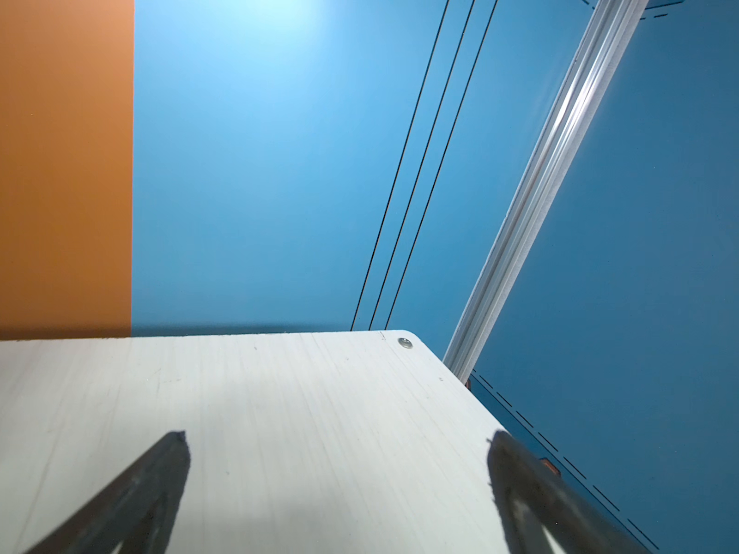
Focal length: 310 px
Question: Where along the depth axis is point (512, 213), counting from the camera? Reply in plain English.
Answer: Relative to the camera, point (512, 213) sits at a depth of 23.0 inches.

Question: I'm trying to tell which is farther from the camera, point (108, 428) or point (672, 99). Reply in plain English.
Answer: Between point (108, 428) and point (672, 99), the more distant from the lens is point (672, 99).

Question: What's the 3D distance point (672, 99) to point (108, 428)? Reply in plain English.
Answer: The straight-line distance between point (672, 99) and point (108, 428) is 25.9 inches.

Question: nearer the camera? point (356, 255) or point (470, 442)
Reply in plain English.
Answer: Of point (356, 255) and point (470, 442), the camera is closer to point (470, 442).

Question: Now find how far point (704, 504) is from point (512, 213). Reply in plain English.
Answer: The 3D distance between point (512, 213) and point (704, 504) comes to 16.5 inches.

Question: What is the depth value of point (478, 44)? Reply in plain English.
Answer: The depth of point (478, 44) is 16.7 inches.

